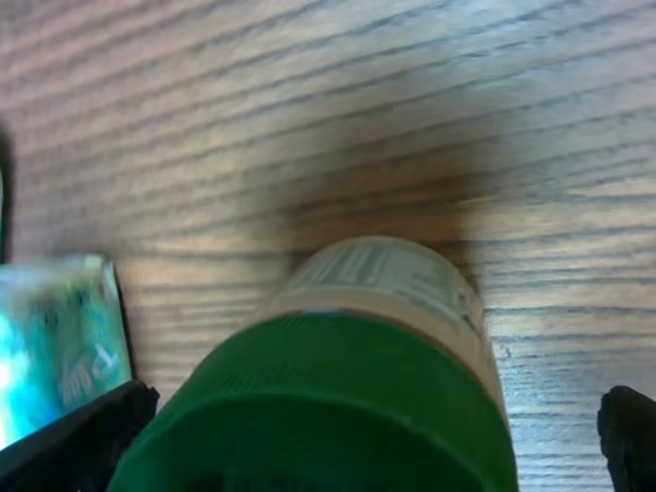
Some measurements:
Q: How far must I translate sideways so my jaws align with the teal packet at (43, 356)? I need it in m.
A: 0.093 left
Q: How much approach distance remains between the fingertips and the teal packet at (43, 356)? I need it in m. Digits only.
A: 0.022
